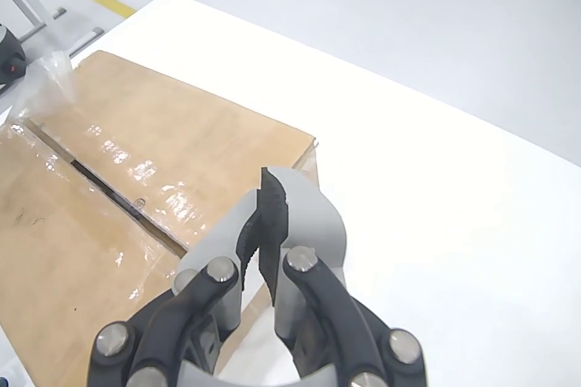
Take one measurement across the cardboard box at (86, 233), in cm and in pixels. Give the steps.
Real span ≈ 23.8 cm
Endpoints: (2, 327), (212, 94)
Span in pixels = √((212 − 2)² + (327 − 94)²) = 314 px
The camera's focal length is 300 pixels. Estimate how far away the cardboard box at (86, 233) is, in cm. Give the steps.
Depth = focal length × real span / span in pixels = 300 × 23.8 / 314 = 22.7 cm
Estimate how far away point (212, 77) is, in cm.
53.2
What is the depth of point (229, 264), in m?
0.086
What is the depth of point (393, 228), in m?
0.330
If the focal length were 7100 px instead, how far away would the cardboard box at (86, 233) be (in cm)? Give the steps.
Depth = focal length × real span / span in pixels = 7100 × 23.8 / 314 = 538.2 cm
